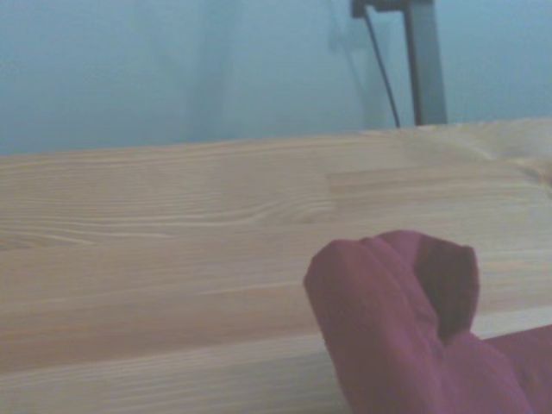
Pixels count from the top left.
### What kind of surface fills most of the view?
It is a light wooden tabletop with visible grain.

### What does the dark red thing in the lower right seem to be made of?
It seems to be made of soft fabric.

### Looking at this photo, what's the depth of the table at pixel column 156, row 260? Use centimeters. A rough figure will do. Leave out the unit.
36

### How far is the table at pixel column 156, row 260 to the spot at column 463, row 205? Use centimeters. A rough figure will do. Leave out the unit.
22

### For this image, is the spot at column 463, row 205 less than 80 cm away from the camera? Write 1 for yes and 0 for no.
1

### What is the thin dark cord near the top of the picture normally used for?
Probably carrying power or signals.

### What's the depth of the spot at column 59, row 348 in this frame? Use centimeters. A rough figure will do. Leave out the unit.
32

